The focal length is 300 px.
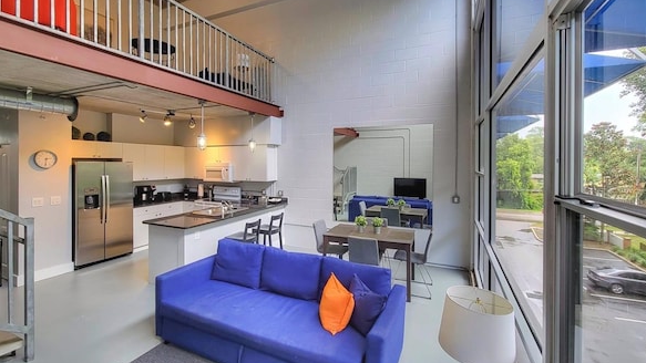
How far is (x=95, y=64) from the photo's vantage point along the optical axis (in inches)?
110

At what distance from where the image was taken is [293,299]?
2797mm

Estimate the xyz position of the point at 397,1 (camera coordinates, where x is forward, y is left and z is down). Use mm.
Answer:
(5106, -1269, -3094)

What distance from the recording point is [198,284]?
9.91 ft

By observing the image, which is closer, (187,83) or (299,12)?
(187,83)

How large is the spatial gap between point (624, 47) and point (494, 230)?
242 cm

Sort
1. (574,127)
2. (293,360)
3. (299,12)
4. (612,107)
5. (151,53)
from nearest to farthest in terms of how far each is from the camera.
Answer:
(612,107) → (574,127) → (293,360) → (151,53) → (299,12)

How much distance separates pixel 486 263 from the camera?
3.33m

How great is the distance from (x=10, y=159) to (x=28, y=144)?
0.32 meters

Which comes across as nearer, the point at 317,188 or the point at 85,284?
the point at 85,284

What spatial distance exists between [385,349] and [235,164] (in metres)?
4.94

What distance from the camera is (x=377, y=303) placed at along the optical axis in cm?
226

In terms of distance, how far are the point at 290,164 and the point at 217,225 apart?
206cm

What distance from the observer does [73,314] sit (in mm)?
3217

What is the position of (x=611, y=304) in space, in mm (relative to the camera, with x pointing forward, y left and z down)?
(942, -887, 380)

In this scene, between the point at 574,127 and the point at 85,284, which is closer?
the point at 574,127

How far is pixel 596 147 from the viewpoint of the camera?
1.01 meters

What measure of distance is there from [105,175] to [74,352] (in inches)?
124

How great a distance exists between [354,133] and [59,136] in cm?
467

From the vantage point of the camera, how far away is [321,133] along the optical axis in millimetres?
5701

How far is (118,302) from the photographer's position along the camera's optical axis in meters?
3.51

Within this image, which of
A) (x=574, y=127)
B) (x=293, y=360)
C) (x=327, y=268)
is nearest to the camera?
(x=574, y=127)

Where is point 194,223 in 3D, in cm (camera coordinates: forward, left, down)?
(408, 178, 57)
